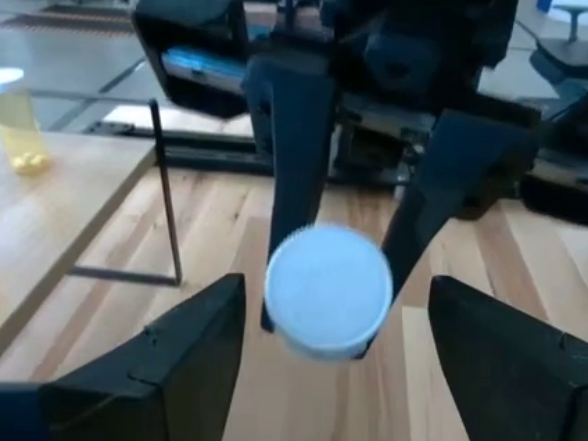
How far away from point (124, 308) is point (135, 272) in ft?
0.150

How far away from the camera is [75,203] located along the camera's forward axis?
0.270 m

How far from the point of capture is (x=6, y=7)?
4521 mm

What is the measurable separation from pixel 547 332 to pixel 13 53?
168.92 inches

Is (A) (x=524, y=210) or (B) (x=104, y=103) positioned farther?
(B) (x=104, y=103)

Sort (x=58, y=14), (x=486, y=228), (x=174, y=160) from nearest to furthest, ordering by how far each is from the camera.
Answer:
(x=486, y=228) < (x=174, y=160) < (x=58, y=14)

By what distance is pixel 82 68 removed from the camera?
129.88 inches

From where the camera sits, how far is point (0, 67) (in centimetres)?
326.8

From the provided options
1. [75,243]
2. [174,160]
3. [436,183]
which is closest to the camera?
[436,183]

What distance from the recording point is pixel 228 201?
0.536 m

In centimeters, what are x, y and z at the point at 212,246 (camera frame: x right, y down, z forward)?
(-8.4, 2.7, 47.0)

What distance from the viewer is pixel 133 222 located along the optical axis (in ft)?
1.636

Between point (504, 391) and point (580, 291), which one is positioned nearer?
point (504, 391)

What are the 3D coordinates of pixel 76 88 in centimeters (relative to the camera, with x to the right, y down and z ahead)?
(-143.6, -87.8, 299.7)

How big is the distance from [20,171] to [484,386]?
0.308 meters

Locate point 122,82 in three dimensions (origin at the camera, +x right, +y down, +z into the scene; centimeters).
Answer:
(-118.5, -95.8, 313.4)

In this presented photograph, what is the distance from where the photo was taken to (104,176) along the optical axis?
11.65 inches

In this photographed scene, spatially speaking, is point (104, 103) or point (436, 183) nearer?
point (436, 183)

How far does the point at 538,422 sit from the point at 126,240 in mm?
459

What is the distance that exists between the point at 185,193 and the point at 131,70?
3.154m

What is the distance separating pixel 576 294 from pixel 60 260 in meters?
0.436

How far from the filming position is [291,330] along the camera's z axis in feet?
0.279

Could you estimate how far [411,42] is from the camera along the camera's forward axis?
0.458ft
